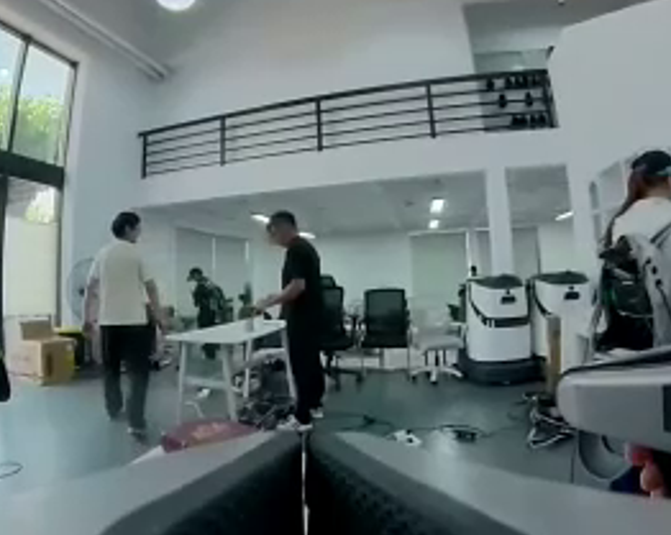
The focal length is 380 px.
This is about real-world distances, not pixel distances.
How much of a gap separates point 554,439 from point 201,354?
4.158 m

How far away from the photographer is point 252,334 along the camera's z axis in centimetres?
273.2

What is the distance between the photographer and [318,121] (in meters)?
5.055

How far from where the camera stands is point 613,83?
290.3cm

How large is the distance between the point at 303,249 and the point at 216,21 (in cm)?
489.8

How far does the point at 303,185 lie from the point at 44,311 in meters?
3.770

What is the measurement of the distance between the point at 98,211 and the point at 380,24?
476.5 centimetres

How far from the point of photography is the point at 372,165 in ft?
15.967

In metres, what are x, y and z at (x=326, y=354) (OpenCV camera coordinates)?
(-0.091, 0.949, 4.184)

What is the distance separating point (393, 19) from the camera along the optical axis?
4808 mm

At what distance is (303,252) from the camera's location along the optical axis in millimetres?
2855

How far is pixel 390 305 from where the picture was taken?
14.569 ft

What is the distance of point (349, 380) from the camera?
4.285 meters

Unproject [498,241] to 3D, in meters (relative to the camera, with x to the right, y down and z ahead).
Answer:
(1.932, -0.287, 4.465)

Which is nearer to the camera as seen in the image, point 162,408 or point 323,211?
point 162,408

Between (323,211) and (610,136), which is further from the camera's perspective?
(323,211)

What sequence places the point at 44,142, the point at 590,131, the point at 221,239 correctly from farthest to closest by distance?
1. the point at 221,239
2. the point at 44,142
3. the point at 590,131

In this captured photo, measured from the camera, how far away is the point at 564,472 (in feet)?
6.492

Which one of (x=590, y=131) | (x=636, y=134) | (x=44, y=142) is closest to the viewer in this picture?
(x=636, y=134)

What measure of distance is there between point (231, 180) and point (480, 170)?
3.335 metres

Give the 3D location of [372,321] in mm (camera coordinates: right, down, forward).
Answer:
(429, 620, 4461)

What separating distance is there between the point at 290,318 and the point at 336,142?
2.947m

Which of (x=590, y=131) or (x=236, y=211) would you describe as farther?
(x=236, y=211)
